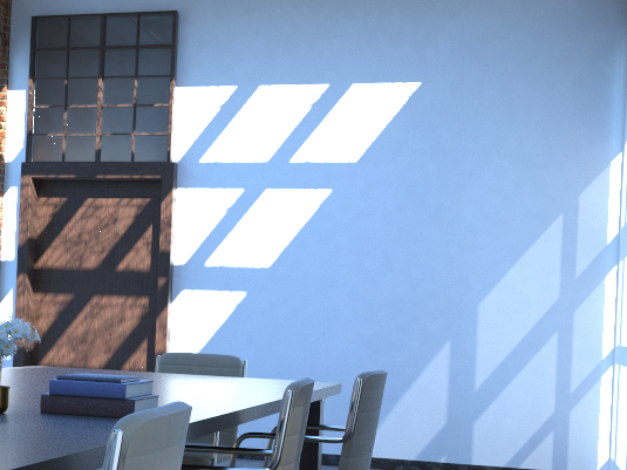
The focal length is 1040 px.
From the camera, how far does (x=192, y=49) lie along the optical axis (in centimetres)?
882

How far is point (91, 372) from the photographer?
5.50 m

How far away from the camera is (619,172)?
8083 millimetres

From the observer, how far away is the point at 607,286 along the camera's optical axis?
26.3 feet

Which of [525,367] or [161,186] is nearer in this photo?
[525,367]

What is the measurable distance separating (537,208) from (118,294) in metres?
3.51

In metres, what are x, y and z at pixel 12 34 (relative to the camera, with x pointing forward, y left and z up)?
(9.17, 2.65, 1.76)

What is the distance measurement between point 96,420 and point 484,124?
5932 millimetres

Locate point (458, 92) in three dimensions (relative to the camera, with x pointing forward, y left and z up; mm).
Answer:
(8368, -1128, 1108)

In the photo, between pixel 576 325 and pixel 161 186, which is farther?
pixel 161 186

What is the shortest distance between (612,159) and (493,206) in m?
0.93

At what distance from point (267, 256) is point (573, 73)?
2747mm

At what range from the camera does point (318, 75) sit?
8600mm

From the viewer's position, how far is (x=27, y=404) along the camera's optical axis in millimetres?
3253

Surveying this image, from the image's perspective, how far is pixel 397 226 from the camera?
836 centimetres

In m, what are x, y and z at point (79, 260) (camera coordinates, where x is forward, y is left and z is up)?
(8.91, 2.03, -0.22)

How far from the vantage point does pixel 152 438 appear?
6.38 feet

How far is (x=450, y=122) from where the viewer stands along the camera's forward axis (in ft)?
27.4

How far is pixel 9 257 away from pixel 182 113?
1979mm

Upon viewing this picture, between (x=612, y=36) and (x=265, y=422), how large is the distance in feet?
13.1
